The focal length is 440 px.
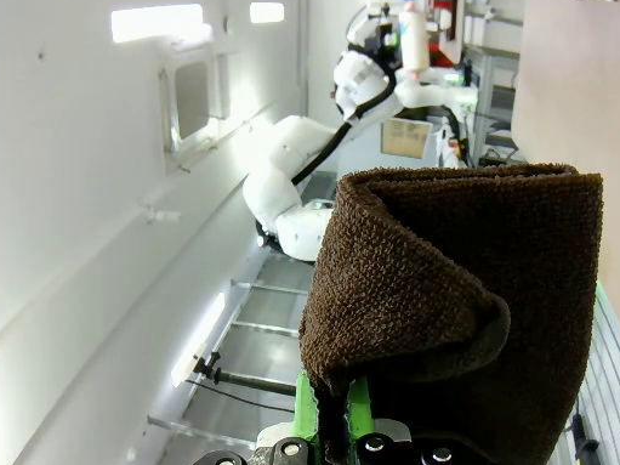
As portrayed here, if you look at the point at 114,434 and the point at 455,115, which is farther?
the point at 114,434

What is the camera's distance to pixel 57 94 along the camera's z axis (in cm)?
177.9

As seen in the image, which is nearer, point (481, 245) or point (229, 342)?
point (481, 245)

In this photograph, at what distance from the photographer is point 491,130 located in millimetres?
2170

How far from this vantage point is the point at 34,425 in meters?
1.70

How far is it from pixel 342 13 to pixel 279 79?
143.5cm

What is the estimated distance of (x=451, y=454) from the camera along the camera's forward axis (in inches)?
3.40

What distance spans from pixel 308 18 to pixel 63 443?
5381mm

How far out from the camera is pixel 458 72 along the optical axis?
8.114ft

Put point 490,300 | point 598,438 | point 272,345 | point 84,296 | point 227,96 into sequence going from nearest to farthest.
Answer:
point 490,300 < point 598,438 < point 84,296 < point 227,96 < point 272,345

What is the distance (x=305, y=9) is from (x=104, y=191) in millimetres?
4155

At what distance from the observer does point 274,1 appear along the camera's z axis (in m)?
4.34

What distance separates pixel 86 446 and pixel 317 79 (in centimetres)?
496.7

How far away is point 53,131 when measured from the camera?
5.899 feet

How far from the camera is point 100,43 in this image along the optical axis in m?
2.00

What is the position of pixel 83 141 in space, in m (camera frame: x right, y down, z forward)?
(-1.154, -0.480, 2.020)

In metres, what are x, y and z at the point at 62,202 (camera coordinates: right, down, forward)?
(-1.203, -0.165, 1.915)

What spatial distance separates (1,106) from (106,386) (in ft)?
5.63

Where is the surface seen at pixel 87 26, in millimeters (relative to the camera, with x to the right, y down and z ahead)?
(-1123, -1067, 1880)

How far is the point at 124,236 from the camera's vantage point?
8.010 feet

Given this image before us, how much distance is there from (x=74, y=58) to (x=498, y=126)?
220.2cm

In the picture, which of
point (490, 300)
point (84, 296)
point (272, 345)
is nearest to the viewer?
point (490, 300)

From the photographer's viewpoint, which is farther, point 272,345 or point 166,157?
point 272,345
